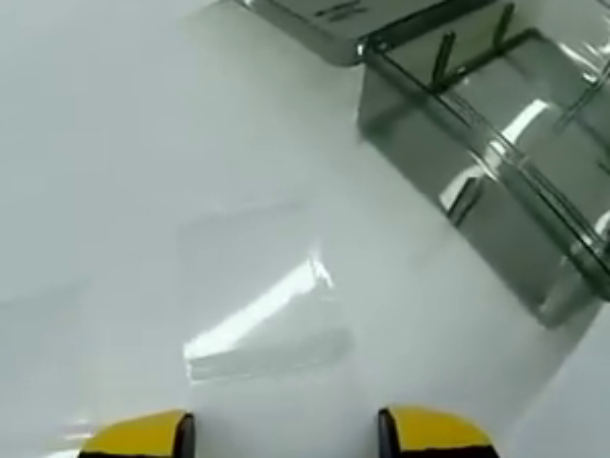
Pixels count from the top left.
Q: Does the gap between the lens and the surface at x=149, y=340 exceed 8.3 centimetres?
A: Yes
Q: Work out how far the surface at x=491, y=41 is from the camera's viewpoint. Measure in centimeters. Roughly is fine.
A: 19 centimetres
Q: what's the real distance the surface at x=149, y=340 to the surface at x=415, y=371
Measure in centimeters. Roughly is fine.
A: 9 centimetres
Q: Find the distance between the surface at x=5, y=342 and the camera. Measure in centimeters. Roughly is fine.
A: 13 centimetres
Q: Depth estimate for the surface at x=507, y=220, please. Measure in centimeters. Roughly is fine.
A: 12 centimetres
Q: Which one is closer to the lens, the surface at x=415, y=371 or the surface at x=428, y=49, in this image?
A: The surface at x=415, y=371
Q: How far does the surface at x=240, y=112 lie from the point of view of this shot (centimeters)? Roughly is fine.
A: 17 centimetres
